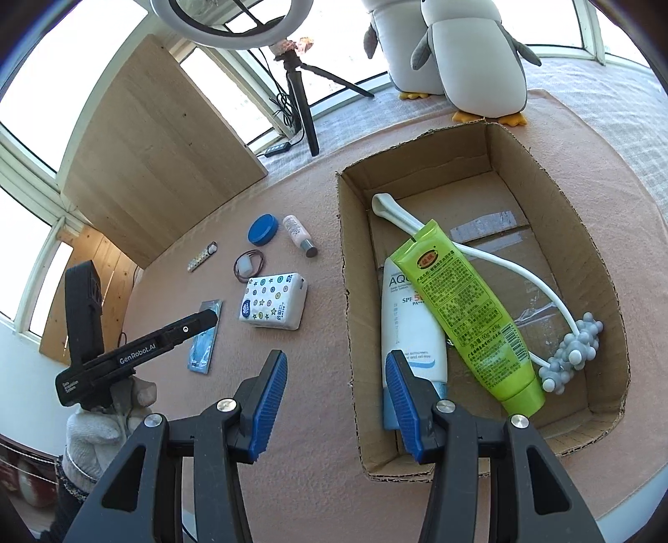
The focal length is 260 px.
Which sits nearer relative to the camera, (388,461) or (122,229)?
(388,461)

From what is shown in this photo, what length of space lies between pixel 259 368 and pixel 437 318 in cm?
19.7

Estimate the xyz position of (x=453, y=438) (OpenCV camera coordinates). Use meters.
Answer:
(0.034, 0.043, 0.059)

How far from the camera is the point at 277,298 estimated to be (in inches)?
10.09

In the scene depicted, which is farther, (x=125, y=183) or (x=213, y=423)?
(x=125, y=183)

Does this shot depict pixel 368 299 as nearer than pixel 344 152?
Yes

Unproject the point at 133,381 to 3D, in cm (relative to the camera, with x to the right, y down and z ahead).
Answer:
(-18.6, 8.4, 17.3)

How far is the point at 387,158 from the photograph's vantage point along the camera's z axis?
22.2 cm

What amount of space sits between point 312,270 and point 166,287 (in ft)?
1.351

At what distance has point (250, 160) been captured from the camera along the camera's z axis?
0.425 meters

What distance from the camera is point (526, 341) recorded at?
14.7cm

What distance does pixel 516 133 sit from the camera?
0.725 ft

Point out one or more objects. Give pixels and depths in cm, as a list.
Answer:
- cardboard box [493, 167]: 21.1 cm

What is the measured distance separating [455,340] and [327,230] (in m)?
0.201

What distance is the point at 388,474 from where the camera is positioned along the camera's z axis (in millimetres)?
116

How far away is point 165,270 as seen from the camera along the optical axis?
54.3 centimetres

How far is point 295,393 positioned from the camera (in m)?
0.234

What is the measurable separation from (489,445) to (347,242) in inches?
6.67
